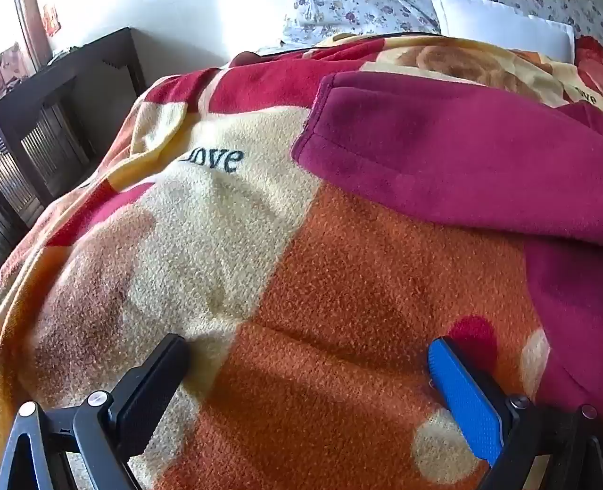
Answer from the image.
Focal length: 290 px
the dark magenta fleece garment near (x=477, y=161) depth value: 4.2 inches
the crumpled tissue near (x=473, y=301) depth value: No crumpled tissue in this image
depth at point (x=359, y=414): 3.2 inches
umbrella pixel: Can't see any umbrella
